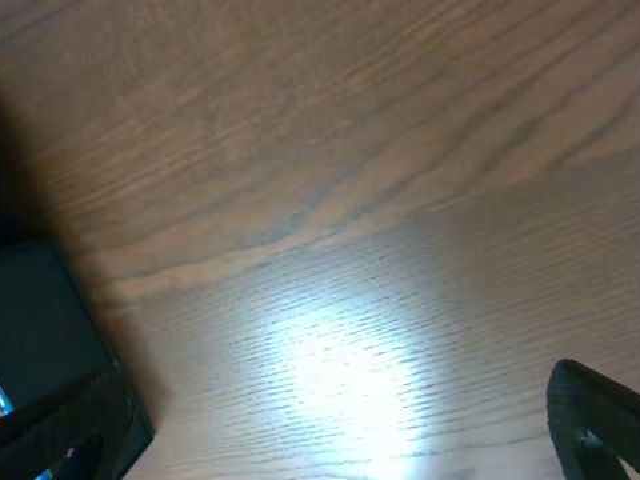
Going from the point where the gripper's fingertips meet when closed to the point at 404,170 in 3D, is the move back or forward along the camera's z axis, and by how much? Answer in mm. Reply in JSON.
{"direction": "forward", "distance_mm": 153}

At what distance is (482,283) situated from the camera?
0.255 m

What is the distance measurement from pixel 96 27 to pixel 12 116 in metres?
0.092

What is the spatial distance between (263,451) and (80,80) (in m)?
0.291

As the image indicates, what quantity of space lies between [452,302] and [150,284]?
0.684ft

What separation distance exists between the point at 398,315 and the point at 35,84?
0.923 feet

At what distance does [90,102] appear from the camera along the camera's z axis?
11.12 inches

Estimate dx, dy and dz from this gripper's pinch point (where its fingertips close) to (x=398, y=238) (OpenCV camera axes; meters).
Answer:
(0.045, -0.036, 0.165)

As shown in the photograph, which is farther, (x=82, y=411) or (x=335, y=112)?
(x=335, y=112)

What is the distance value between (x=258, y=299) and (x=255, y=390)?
7.3 centimetres

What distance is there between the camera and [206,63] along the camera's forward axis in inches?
10.13

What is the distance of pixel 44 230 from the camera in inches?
12.59

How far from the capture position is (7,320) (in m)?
0.271

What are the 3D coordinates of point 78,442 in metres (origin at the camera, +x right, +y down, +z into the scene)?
(-0.046, 0.038, 0.083)

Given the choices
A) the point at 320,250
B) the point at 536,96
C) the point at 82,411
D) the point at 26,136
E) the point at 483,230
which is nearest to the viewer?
the point at 82,411

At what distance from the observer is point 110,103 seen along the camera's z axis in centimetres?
27.9

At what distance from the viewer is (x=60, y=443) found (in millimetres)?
77

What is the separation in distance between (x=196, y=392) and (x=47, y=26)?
0.269 metres

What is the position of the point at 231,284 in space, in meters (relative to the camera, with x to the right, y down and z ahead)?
(-0.060, 0.030, 0.297)

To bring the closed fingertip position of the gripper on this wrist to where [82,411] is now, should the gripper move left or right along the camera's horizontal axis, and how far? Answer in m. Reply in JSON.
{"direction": "left", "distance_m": 0.047}

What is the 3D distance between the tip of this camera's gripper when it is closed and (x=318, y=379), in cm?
21.6

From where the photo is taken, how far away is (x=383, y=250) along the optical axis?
26.4 centimetres

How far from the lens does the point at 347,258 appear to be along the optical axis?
27.1cm

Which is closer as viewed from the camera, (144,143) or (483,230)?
(483,230)

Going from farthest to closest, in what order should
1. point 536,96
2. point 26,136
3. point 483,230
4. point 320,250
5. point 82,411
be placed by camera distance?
point 26,136 → point 320,250 → point 483,230 → point 536,96 → point 82,411

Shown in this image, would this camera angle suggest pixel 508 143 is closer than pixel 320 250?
Yes

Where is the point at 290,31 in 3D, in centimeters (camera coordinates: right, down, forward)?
(-1.6, -11.7, 24.1)
